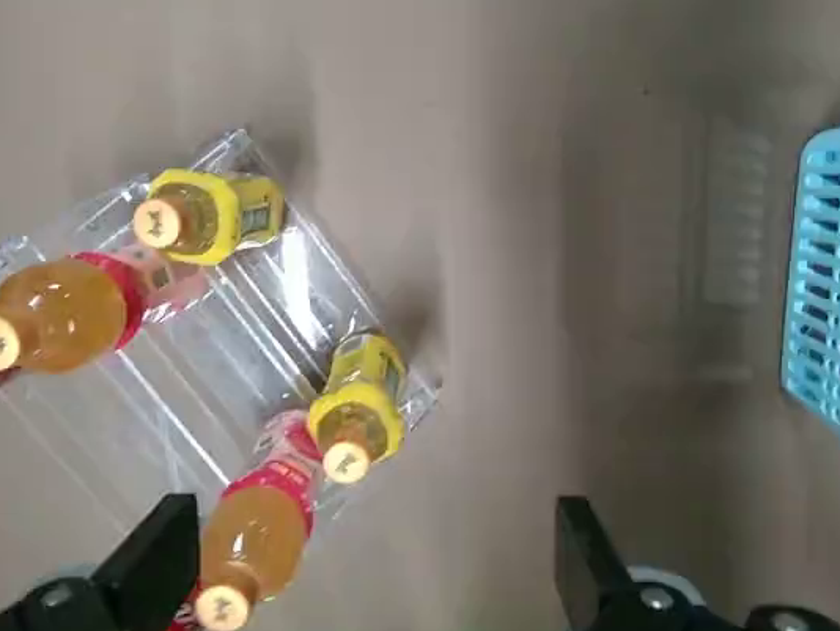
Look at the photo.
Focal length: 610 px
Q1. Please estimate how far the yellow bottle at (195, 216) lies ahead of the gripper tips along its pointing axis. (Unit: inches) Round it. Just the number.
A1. 9

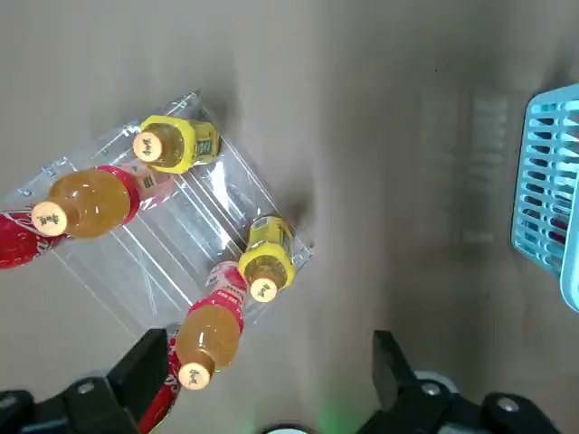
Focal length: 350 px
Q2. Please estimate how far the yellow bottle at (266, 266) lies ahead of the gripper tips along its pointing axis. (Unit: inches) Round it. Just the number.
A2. 10

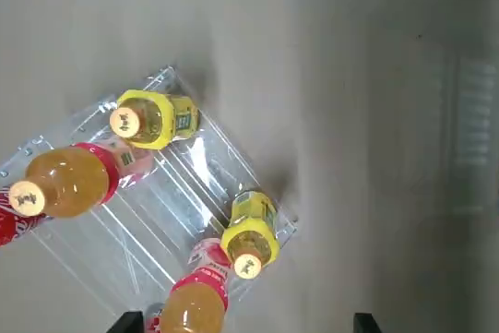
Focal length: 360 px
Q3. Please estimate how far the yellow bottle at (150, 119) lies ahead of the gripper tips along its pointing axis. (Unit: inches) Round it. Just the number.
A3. 8

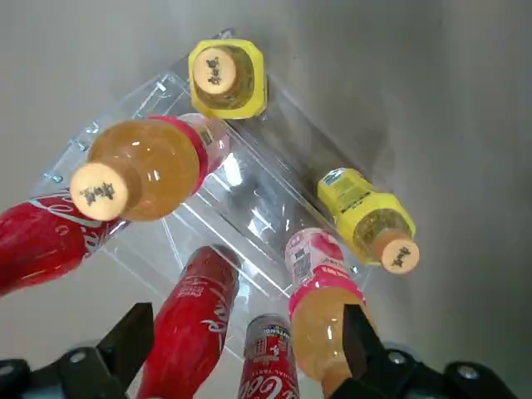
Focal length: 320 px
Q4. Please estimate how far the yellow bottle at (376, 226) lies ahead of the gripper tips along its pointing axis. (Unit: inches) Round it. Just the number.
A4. 5

